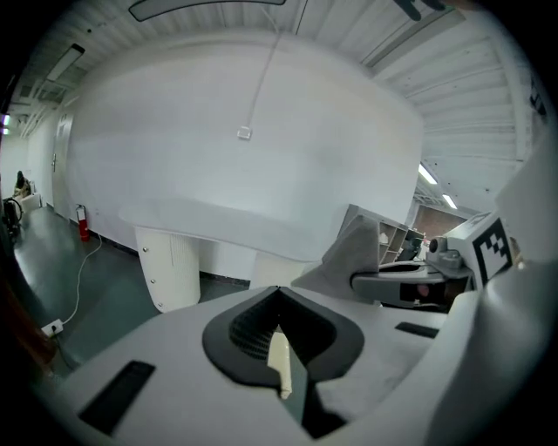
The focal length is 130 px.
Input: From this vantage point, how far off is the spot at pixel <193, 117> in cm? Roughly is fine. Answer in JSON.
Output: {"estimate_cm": 76}
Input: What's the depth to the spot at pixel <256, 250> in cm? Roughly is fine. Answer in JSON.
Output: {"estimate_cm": 53}
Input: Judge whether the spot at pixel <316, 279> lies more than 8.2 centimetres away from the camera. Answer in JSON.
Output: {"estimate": true}
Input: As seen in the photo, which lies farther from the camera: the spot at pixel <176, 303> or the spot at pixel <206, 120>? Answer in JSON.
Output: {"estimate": "spot at pixel <206, 120>"}
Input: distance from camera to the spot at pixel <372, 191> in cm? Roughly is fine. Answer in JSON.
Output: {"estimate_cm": 110}
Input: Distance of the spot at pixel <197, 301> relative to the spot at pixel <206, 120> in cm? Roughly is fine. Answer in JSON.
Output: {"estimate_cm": 144}
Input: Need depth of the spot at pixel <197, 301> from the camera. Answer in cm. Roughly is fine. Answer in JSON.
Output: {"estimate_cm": 87}
